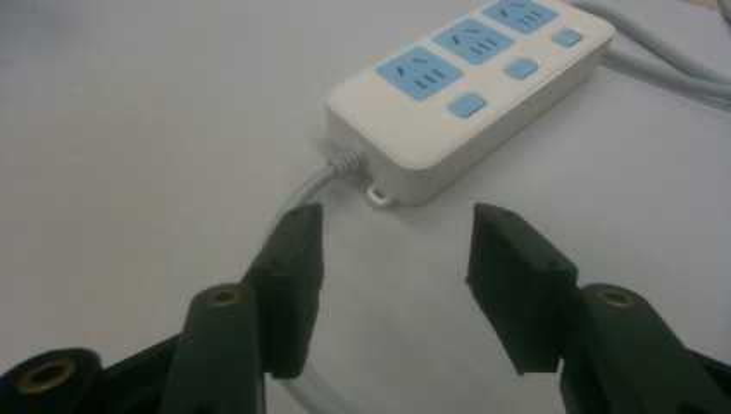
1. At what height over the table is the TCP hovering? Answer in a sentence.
I'd estimate 2.1 in.
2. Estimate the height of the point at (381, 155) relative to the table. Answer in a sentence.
It's 1.0 in up.
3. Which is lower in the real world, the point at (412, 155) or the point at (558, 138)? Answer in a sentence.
It's the point at (558, 138).
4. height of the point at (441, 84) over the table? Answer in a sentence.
Its height is 1.2 in.
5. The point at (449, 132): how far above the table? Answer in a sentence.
Its height is 1.1 in.
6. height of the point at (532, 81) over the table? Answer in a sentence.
It's 1.2 in up.
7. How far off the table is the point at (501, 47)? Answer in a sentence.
It's 1.2 in up.
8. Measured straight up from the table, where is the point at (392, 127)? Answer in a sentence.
Its height is 1.2 in.
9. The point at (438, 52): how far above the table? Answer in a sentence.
Its height is 1.2 in.
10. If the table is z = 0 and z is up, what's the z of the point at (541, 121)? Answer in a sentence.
It's 0.0 in up.
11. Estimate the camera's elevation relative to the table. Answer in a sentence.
The camera is at 6.0 in.
